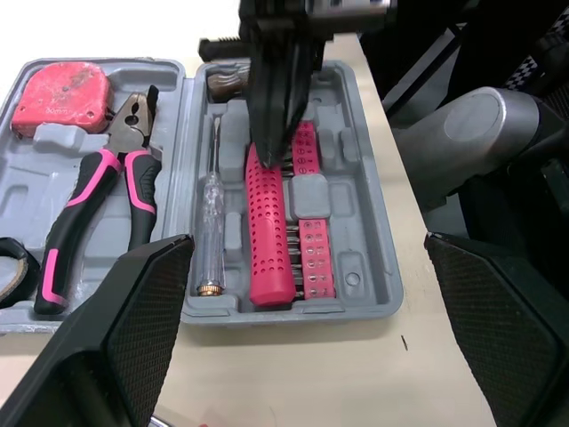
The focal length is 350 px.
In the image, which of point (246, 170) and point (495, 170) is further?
point (495, 170)

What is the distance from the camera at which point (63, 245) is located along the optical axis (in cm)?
18.6

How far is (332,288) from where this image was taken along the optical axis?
0.18 m

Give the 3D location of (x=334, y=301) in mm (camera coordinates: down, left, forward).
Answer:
(44, -25, 175)

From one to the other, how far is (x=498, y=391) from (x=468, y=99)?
0.35m

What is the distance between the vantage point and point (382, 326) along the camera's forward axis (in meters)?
0.18

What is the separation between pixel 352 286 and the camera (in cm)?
18.4

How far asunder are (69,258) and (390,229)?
178 millimetres

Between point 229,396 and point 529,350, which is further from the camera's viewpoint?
point 229,396

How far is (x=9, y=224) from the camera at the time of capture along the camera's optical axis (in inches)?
7.84

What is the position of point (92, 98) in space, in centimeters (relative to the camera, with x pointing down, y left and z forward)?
(-8.1, 13.4, 24.0)

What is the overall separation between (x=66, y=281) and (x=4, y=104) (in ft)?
0.48

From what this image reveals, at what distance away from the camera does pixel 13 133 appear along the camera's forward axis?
0.770 ft

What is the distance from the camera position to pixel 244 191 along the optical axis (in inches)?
8.38

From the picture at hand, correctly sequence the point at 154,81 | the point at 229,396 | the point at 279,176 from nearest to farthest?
1. the point at 229,396
2. the point at 279,176
3. the point at 154,81

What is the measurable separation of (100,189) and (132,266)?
0.519 feet

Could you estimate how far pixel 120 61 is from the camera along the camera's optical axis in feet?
0.87

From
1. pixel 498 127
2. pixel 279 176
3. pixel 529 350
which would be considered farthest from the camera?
pixel 498 127

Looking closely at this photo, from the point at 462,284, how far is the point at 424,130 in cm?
35.5

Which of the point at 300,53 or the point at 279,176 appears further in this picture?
the point at 279,176

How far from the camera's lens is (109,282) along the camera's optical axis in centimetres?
6.7

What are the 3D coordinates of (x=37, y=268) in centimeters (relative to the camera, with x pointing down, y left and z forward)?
(3.0, 13.4, 18.7)

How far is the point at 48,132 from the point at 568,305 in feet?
0.91
